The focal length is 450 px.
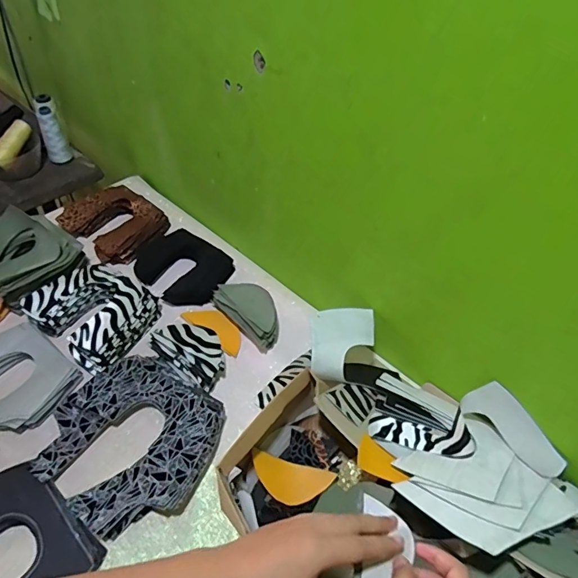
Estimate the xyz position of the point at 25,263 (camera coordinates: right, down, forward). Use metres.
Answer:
(-0.401, -0.038, 0.682)

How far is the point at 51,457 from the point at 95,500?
74 mm

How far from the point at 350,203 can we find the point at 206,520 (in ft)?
1.357

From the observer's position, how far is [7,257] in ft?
2.338

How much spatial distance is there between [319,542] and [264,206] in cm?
47.5

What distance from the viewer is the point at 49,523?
1.619ft

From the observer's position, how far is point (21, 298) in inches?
26.03

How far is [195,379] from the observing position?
1.992 feet

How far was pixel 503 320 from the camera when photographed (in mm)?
489

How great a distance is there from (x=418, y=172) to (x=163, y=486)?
0.451 m

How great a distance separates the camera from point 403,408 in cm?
56.3

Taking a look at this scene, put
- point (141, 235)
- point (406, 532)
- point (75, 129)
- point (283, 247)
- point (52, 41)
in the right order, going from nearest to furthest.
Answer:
point (406, 532)
point (283, 247)
point (141, 235)
point (52, 41)
point (75, 129)

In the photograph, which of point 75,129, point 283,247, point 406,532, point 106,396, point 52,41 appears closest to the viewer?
point 406,532

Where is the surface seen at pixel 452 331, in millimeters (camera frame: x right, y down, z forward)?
(203, 53, 555)

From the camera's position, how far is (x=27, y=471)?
0.511 m

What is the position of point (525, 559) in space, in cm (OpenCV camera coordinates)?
(21.7, 24.9, 41.2)

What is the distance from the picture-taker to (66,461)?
53.3cm

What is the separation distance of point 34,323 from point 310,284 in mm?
410

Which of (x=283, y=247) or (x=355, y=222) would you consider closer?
(x=355, y=222)

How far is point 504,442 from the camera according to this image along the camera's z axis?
0.526 metres

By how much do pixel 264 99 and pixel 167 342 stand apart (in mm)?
351

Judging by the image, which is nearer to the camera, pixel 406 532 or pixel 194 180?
pixel 406 532

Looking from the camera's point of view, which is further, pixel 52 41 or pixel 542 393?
pixel 52 41
